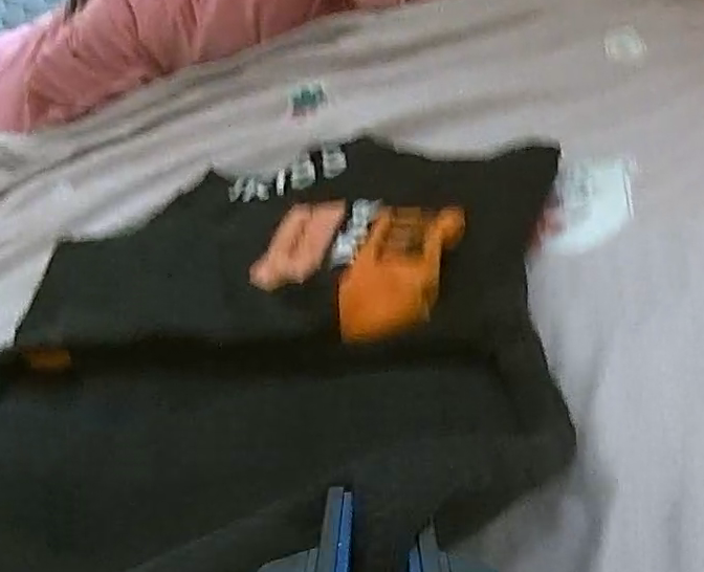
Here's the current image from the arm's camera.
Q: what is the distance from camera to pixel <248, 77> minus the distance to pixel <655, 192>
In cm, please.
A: With pixel <655, 192> set to zero depth, pixel <248, 77> sits at 33.5 cm.
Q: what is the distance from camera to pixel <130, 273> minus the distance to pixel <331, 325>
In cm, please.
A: With pixel <331, 325> set to zero depth, pixel <130, 273> sits at 12.3 cm.
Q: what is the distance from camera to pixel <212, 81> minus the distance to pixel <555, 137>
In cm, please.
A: With pixel <555, 137> set to zero depth, pixel <212, 81> sits at 27.9 cm.
